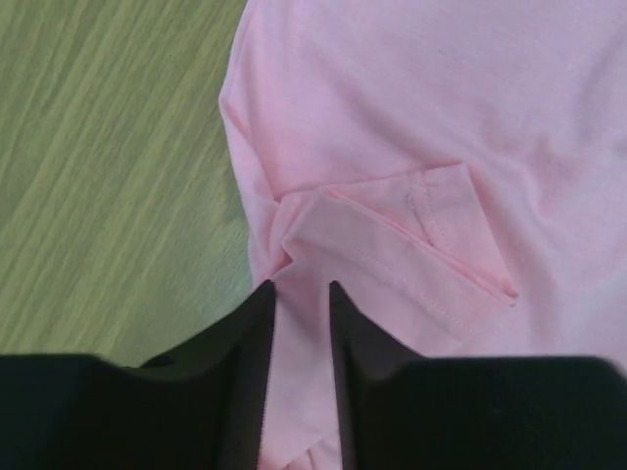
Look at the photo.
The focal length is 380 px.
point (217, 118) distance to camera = 16.4 cm
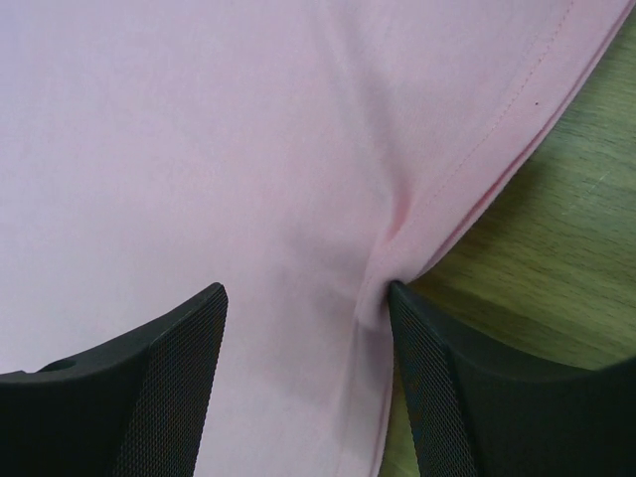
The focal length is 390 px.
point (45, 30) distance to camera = 25.9 cm
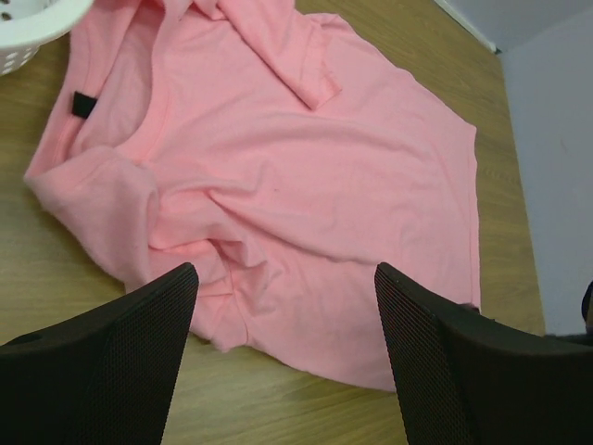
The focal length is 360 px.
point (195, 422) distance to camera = 26.5 cm
